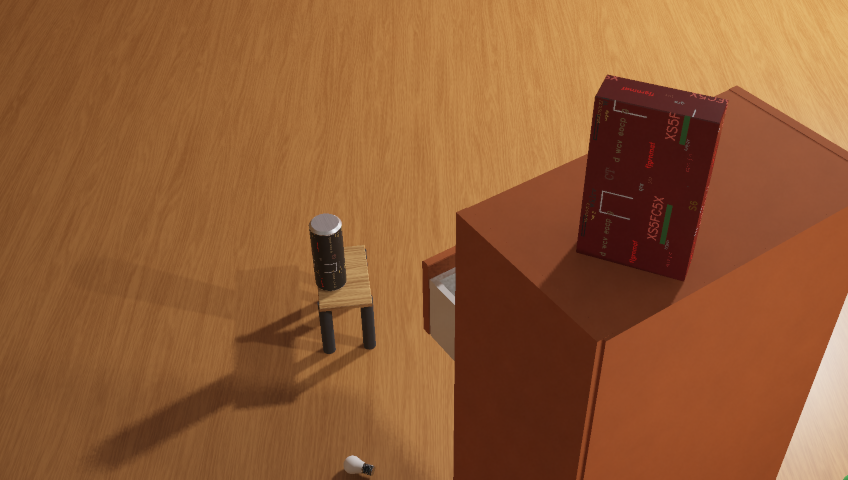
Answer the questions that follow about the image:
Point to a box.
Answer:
(648,174)

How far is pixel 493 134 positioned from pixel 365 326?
2.249 ft

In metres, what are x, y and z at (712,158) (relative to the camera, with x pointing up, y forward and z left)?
(0.066, 0.795, -0.233)

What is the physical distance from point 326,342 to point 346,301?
9.7 cm

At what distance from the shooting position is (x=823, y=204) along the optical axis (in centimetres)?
96.2

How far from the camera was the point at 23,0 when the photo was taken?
2.681 m

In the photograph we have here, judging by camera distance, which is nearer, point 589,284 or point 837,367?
point 589,284

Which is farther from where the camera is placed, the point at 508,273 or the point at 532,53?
the point at 532,53

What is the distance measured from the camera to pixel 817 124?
7.224 feet

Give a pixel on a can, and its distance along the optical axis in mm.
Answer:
[328, 252], 1598 mm

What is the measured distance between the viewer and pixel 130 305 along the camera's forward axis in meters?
1.809

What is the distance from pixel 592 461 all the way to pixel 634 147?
1.060 feet

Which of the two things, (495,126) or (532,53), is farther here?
(532,53)

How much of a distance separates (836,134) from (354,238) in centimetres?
109.7

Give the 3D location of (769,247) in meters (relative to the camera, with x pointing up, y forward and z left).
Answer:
(-0.007, 0.917, -0.322)

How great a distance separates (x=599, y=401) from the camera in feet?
2.919

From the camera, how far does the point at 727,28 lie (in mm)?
2519

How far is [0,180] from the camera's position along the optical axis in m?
2.091

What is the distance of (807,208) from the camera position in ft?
3.144
